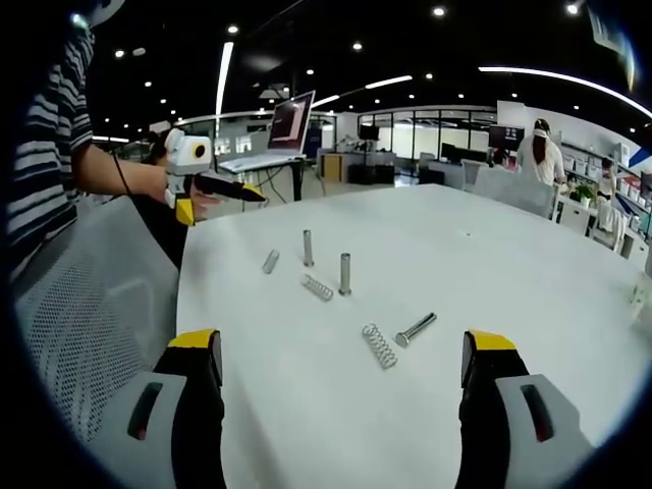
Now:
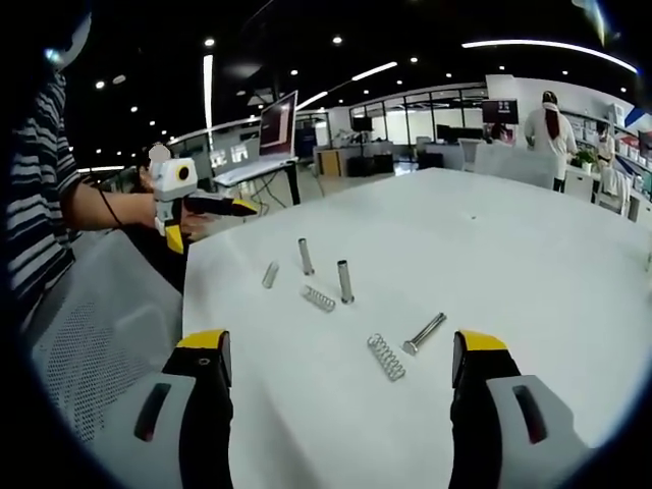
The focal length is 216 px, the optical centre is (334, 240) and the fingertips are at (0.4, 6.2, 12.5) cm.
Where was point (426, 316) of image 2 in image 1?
[418, 314]
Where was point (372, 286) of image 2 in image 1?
[368, 283]
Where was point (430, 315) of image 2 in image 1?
[422, 313]
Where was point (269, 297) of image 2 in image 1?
[268, 283]
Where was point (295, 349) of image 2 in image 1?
[292, 332]
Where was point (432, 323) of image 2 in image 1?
[423, 320]
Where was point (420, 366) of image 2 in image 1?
[410, 357]
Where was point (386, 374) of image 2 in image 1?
[378, 362]
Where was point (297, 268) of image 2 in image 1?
[298, 258]
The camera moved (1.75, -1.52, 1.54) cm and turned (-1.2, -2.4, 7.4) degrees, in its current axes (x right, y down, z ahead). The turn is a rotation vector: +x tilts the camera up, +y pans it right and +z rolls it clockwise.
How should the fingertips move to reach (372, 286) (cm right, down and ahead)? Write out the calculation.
Same point in image 1: (368, 283)
Lens distortion: small
Without the rotation = (368, 283) rotated by (1.2, 2.4, -7.4) degrees = (382, 273)
Shift in y = 273 - 286 = -13 px
Pixels from centre = 273 - 240 = 33 px
Depth = (focal length * move down - pixels from centre * move ahead) / shift = (216 * (-1.52) - 33 * 1.54) / (-13) = (-328.32 - 50.82) / (-13) = -379.14 / (-13) = 29.2 cm
Right of the camera ~ 5.2 cm
Down from the camera ~ 6.4 cm
Offset = (right, down, depth) - fingertips = (5.2, 6.4, 29.2) - (0.4, 6.2, 12.5) = (4.8, 0.2, 16.7) cm
If I closed now, would that point be between the fingertips? no
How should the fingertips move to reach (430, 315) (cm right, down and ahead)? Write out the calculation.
Same point in image 1: (422, 313)
Lens distortion: too large to triangulate
Estimated depth ~ 21.7 cm
Right of the camera ~ 10.8 cm
Down from the camera ~ 8.4 cm
Offset = (right, down, depth) - fingertips = (10.8, 8.4, 21.7) - (0.4, 6.2, 12.5) = (10.4, 2.2, 9.2) cm
If I closed now, would that point be between the fingertips? no
